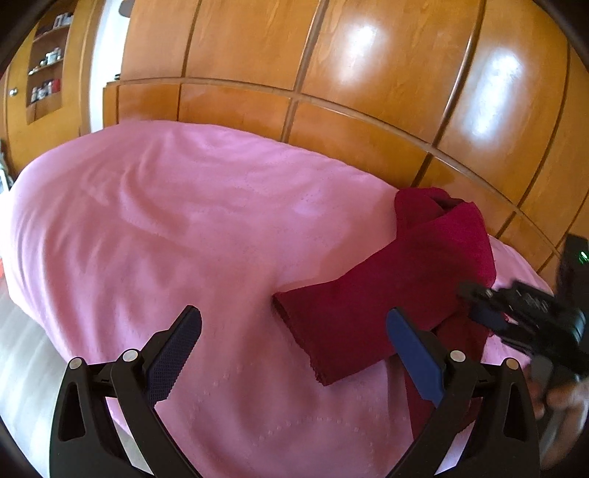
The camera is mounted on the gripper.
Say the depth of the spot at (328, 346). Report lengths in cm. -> approximately 17.6 cm
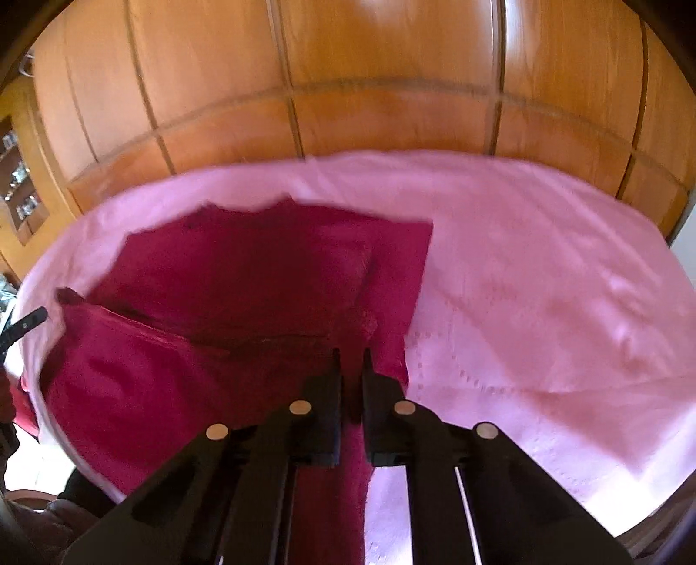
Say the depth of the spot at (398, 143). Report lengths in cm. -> approximately 43.9 cm
